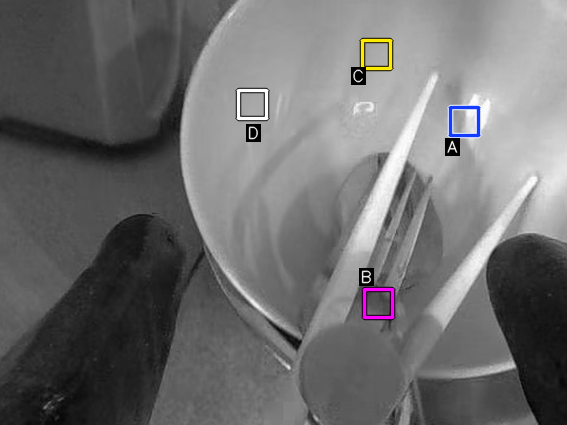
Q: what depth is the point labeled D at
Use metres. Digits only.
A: 0.160
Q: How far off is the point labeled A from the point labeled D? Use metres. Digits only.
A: 0.085
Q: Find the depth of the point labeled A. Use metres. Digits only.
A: 0.185
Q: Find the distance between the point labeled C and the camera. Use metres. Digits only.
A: 0.182
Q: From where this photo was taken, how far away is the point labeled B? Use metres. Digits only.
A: 0.125
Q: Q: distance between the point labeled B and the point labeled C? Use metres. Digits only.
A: 0.103
